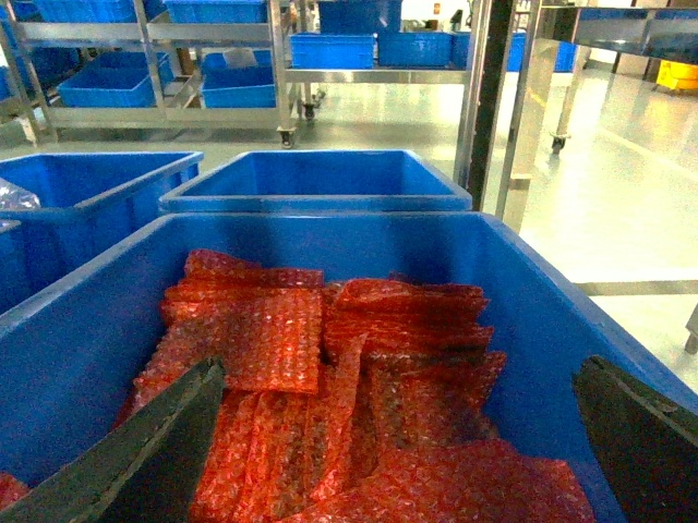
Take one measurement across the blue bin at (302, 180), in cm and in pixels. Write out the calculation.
True size ≈ 34.4 cm
Edge pixels: (190, 182), (449, 179)
Size in the image = sqrt((449 - 190)^2 + (182 - 179)^2) = 259 px
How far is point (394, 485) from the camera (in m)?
0.217
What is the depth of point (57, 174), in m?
0.892
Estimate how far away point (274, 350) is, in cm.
33.3
